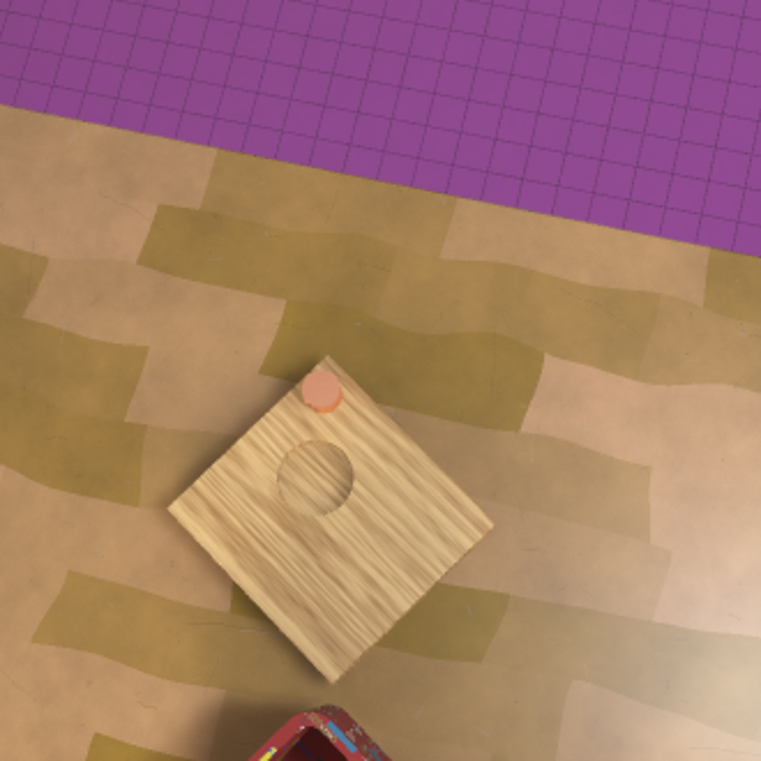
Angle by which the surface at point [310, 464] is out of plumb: 90 degrees
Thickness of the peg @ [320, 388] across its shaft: 27 millimetres
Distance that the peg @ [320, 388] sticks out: 21 millimetres
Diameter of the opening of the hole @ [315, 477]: 55 millimetres
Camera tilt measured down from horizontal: 76 degrees
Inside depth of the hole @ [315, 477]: 12 millimetres
